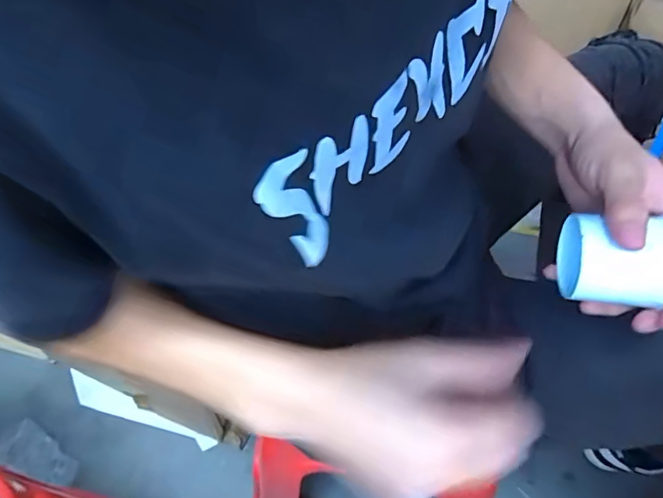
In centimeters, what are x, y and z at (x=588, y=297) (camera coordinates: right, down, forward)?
(15.9, 3.0, 30.6)

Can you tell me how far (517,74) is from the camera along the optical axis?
0.379m

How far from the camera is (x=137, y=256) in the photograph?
19.3 centimetres

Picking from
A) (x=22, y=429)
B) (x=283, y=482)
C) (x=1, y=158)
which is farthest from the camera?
(x=22, y=429)

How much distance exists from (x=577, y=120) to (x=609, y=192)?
77mm

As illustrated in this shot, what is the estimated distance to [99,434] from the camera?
92.9 cm

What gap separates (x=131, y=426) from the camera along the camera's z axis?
0.945 m

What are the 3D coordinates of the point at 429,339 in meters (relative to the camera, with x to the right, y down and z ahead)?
(0.055, 0.050, 0.278)

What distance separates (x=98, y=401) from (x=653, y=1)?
190.2 centimetres

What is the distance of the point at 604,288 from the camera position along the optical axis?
0.299m

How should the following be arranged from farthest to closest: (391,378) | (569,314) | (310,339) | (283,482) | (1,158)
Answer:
(283,482) > (569,314) > (310,339) > (391,378) > (1,158)

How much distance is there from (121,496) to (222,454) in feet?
0.586

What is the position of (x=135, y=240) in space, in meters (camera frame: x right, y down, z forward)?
(-0.072, -0.003, 0.180)

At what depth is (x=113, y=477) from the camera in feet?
2.886

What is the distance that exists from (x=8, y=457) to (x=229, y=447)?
367 mm

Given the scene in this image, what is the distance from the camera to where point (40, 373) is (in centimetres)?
97.4

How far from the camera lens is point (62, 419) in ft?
3.052

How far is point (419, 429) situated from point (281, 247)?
0.118 metres

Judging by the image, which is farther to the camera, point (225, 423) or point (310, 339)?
point (225, 423)

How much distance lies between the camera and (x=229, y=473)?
886mm

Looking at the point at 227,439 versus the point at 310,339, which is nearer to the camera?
the point at 310,339

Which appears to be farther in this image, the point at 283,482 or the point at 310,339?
the point at 283,482

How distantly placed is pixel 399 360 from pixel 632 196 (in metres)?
0.160
